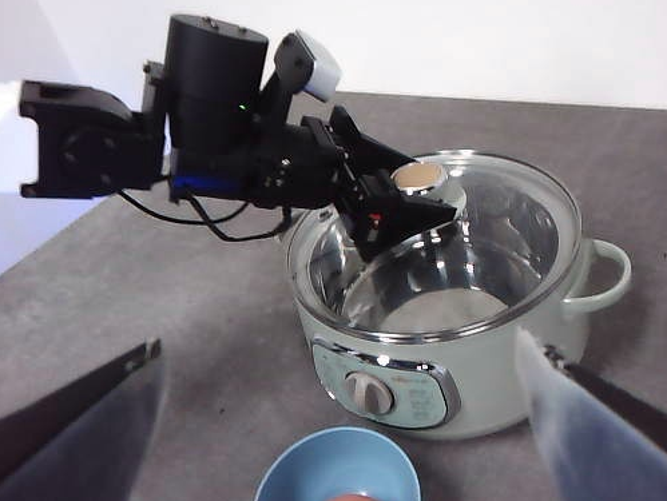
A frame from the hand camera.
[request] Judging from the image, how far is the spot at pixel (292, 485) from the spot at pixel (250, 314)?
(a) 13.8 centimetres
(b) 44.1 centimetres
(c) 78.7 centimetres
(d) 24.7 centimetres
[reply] d
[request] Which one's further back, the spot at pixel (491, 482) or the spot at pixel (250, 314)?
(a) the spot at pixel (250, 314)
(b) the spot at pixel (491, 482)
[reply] a
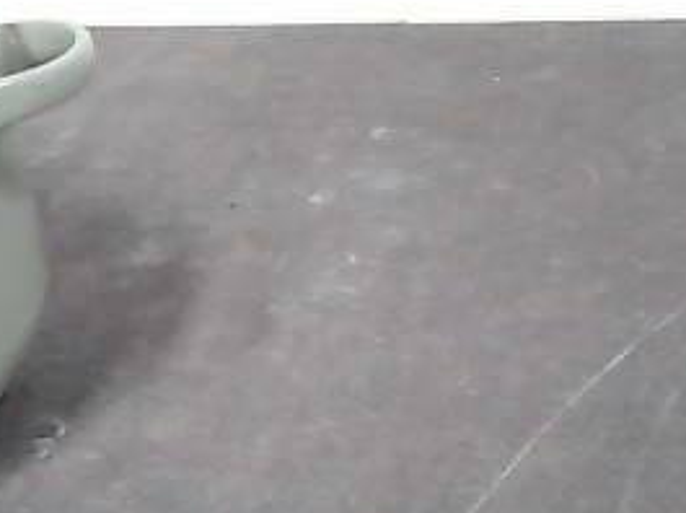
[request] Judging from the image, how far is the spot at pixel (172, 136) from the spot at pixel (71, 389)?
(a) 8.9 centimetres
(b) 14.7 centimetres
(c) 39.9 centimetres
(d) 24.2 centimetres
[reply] d
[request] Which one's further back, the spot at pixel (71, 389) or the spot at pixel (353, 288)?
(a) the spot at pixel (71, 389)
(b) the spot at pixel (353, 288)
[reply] b
